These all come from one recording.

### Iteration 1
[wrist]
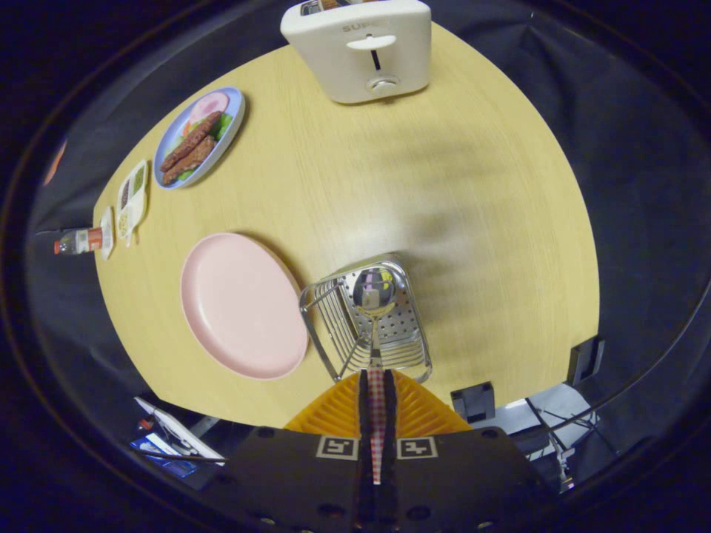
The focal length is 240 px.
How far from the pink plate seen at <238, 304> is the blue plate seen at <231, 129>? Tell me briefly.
Around 26.7 cm, point to point.

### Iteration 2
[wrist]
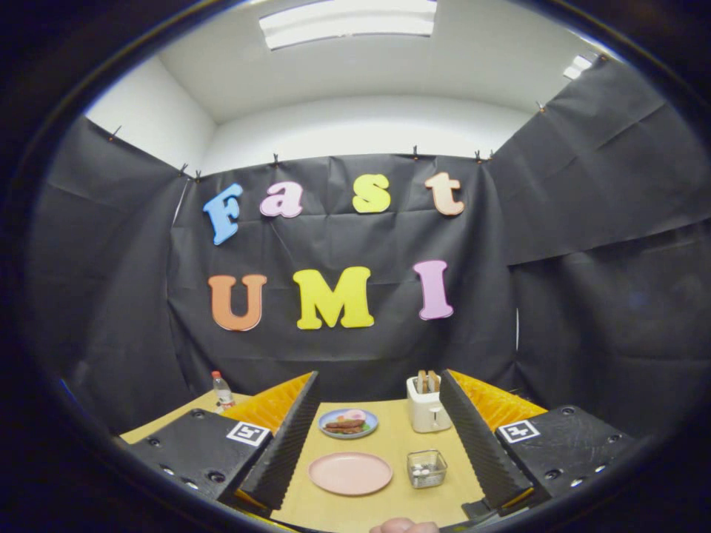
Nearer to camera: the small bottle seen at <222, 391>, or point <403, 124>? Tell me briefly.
Going with the small bottle seen at <222, 391>.
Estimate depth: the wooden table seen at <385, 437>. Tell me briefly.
54.9 cm from the camera.
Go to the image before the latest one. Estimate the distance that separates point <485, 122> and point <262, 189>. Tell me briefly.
About 28.3 cm.
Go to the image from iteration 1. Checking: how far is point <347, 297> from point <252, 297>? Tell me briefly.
Estimated: 12.2 cm.
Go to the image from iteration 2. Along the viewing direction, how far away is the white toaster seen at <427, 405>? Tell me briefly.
About 53.6 cm from the camera.
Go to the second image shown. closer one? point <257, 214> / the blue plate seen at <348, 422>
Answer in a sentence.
The blue plate seen at <348, 422> is closest.
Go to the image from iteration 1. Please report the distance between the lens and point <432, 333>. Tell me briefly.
Looks like 24.6 cm.
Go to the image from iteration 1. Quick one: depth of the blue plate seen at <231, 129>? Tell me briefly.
Around 23.2 cm.
